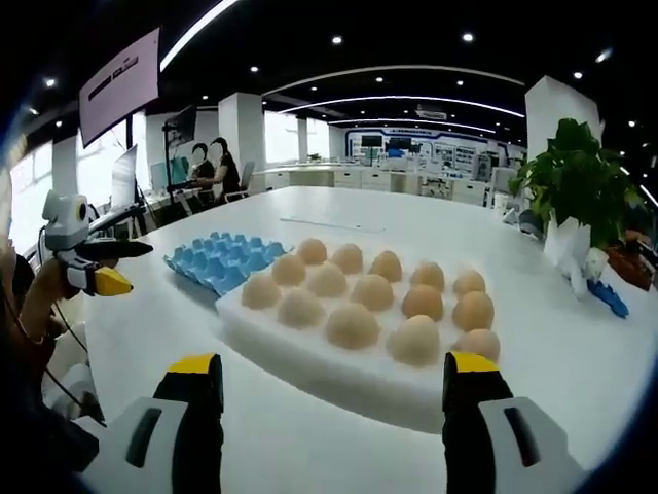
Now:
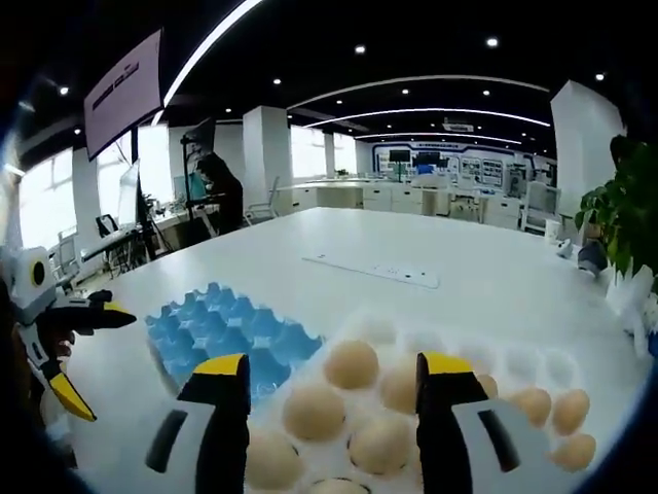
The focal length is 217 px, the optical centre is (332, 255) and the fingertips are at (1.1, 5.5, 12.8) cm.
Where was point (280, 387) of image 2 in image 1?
[268, 265]
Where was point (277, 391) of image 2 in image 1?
[265, 268]
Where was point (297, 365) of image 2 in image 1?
[278, 257]
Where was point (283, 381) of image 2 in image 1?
[269, 266]
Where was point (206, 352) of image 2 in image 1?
[218, 259]
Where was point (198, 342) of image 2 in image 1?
[213, 255]
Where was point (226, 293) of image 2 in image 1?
[225, 235]
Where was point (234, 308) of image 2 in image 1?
[235, 239]
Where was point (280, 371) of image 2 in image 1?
[267, 263]
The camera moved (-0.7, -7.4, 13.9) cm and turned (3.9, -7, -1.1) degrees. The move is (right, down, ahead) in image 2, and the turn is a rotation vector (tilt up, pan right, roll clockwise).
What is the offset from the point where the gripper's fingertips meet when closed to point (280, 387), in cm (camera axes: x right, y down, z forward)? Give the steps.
Match in image 1: (268, 265)
Lens distortion: too large to triangulate
Estimated depth ≈ 14.9 cm
Right of the camera ≈ -4.2 cm
Down from the camera ≈ 10.7 cm
From the fingertips = (right, down, depth) - fingertips = (-4.2, 10.7, 14.9) - (1.1, 5.5, 12.8) = (-5.3, 5.2, 2.1) cm
Between the fingers? no
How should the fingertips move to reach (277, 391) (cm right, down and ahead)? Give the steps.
Match in image 1: (265, 268)
Lens distortion: too large to triangulate
Estimated depth ≈ 14.4 cm
Right of the camera ≈ -4.4 cm
Down from the camera ≈ 10.8 cm
From the fingertips = (right, down, depth) - fingertips = (-4.4, 10.8, 14.4) - (1.1, 5.5, 12.8) = (-5.5, 5.3, 1.6) cm
Between the fingers? no
